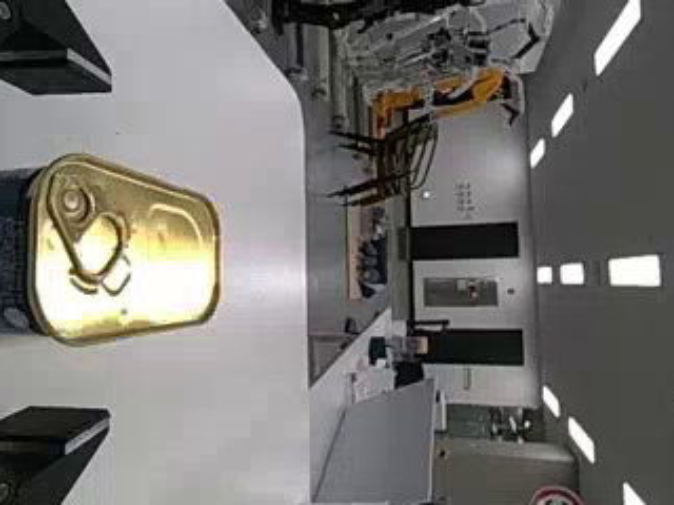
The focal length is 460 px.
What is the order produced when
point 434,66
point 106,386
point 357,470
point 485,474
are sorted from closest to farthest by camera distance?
point 106,386 < point 357,470 < point 434,66 < point 485,474

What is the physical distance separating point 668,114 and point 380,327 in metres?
3.764

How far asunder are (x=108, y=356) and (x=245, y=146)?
0.219 meters

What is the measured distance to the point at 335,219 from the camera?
4345 mm

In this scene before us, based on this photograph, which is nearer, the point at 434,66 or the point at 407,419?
the point at 407,419

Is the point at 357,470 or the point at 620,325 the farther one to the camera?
the point at 620,325

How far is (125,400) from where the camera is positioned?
24.0cm

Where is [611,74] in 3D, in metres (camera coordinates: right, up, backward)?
(3.075, 1.996, -5.115)

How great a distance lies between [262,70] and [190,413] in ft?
1.006

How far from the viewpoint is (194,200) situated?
0.196 metres

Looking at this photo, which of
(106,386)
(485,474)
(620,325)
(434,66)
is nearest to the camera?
(106,386)

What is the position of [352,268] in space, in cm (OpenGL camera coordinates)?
(16.6, -16.7, -485.4)

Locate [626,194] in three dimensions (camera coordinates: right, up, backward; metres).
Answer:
(3.047, 0.611, -4.826)

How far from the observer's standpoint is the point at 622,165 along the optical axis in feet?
16.190

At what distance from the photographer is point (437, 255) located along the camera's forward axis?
9.269m

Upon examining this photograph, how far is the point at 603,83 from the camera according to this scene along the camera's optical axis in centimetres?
541.6

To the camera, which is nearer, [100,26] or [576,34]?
[100,26]

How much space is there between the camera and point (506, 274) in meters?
8.940

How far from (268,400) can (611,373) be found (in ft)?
20.382

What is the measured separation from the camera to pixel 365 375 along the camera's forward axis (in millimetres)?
1204

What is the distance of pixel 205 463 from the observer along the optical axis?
30.9 centimetres

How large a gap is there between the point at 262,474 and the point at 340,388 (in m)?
0.727

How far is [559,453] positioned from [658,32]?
20.644 feet
